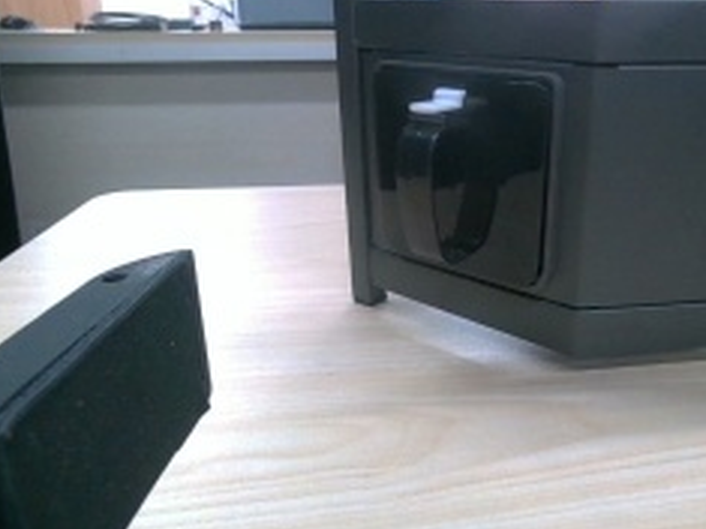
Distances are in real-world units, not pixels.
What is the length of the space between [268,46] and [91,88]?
0.405 metres

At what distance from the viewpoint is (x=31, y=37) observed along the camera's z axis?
1.488m

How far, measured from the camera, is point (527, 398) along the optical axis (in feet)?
0.642

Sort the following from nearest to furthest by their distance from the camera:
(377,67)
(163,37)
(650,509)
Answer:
(650,509) → (377,67) → (163,37)

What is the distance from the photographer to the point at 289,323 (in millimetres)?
257

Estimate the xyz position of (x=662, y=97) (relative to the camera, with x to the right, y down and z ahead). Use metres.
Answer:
(0.086, -0.046, 0.169)

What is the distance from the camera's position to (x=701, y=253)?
0.612 feet

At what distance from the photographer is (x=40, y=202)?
5.370 ft

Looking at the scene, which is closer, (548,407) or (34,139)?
(548,407)

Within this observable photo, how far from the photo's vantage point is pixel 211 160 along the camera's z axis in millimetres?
1612

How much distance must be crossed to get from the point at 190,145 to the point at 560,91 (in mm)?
1509

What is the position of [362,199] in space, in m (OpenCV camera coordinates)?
(0.004, -0.024, 0.242)

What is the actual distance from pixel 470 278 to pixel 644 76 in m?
0.086

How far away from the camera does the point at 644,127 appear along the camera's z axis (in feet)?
0.562

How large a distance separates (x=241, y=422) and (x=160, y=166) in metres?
1.508

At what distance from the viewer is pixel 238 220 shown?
400 millimetres

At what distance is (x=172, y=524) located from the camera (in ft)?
0.508

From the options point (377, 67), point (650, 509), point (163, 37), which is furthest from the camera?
point (163, 37)

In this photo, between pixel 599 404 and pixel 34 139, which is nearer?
pixel 599 404

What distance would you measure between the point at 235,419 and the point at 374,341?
6.2 centimetres

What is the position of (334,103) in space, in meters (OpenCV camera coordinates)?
(-0.038, -0.386, 1.564)

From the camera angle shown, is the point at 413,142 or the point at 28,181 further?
the point at 28,181

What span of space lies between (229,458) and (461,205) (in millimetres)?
94
